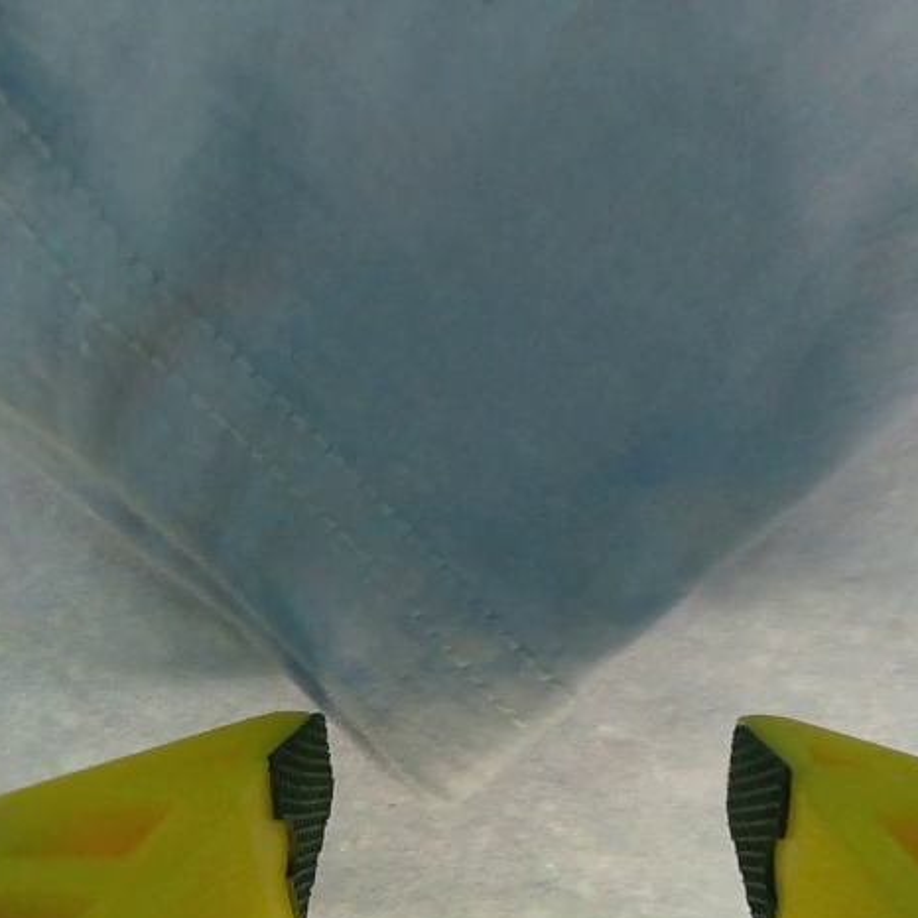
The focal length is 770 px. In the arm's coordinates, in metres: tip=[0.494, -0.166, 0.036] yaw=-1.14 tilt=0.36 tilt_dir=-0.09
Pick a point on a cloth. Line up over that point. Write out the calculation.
Cloth: at (438, 326)
Where the gripper would land: (504, 696)
Gap right in the image ≈ -0.009 m
Gap up in the image ≈ 0.052 m
Image right, in the arm's axes = (cos(yaw), sin(yaw)) = (cos(-1.14), sin(-1.14)) = (0.418, -0.909)
Image up, in the arm's axes = (-sin(yaw), cos(yaw)) = (0.909, 0.418)
Move = gap right · image right + gap up · image up = -0.009 · (0.418, -0.909) + 0.052 · (0.909, 0.418) = (0.044, 0.030) m
New position = tip + move = (0.494, -0.166) + (0.044, 0.030) = (0.538, -0.136) m
Length of the move = √(0.044² + 0.030²) = 0.053 m
Lined up already (within 0.02 m)? 0.053 ≥ 0.02, so no
